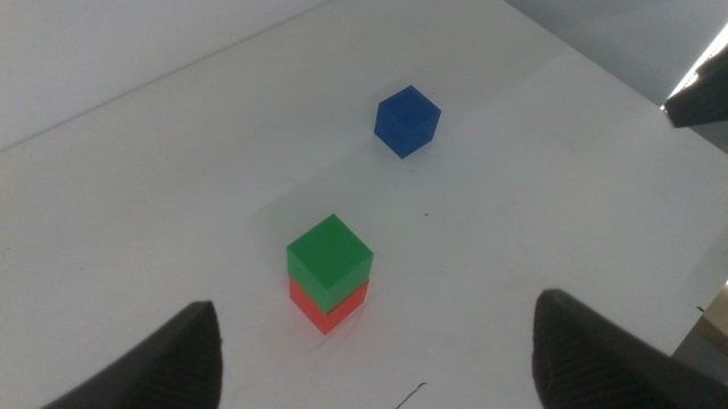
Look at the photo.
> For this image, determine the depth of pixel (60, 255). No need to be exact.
It's about 20 in away.
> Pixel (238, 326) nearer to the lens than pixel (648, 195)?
yes
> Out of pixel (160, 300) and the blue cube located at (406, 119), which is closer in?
Pixel (160, 300) is nearer the lens.
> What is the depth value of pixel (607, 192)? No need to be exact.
Depth: 23 in.
